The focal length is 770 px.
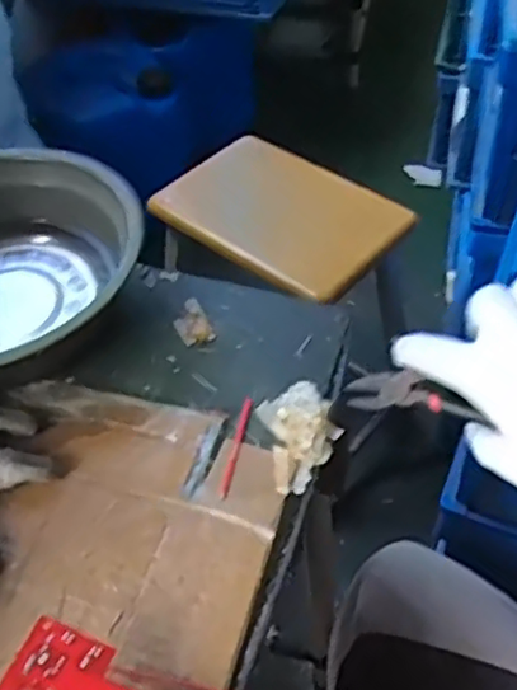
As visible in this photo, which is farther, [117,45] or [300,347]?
[117,45]

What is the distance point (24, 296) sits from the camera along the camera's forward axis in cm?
51.8

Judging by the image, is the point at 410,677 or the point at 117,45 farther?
the point at 117,45

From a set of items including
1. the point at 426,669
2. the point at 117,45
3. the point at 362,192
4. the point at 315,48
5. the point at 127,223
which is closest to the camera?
the point at 127,223

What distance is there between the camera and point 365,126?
6.670ft

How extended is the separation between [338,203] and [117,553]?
715 millimetres

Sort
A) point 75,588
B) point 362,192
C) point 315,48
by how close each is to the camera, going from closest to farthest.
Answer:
point 75,588
point 362,192
point 315,48

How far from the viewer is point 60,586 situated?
1.320 feet

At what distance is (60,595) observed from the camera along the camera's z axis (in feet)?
1.311

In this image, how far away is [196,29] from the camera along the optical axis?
1.576m

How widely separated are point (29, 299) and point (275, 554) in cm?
23.9

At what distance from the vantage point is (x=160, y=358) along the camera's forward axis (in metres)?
0.491

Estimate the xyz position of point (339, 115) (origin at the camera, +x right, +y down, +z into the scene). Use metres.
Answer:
(0.215, -0.607, 2.004)

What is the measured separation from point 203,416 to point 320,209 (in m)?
0.640

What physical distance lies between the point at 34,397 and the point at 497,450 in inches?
10.64

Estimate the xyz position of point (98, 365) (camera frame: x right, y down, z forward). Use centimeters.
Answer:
(-10.0, 1.2, 48.8)

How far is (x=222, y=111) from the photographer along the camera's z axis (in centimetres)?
173.0

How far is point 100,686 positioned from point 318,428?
0.173 m

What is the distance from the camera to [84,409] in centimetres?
46.8

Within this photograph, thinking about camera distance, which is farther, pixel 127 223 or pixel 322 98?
pixel 322 98

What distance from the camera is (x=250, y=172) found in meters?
1.071

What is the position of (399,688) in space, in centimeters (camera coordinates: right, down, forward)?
(10.2, 24.6, 57.5)

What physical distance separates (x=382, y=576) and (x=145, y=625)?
0.319 m
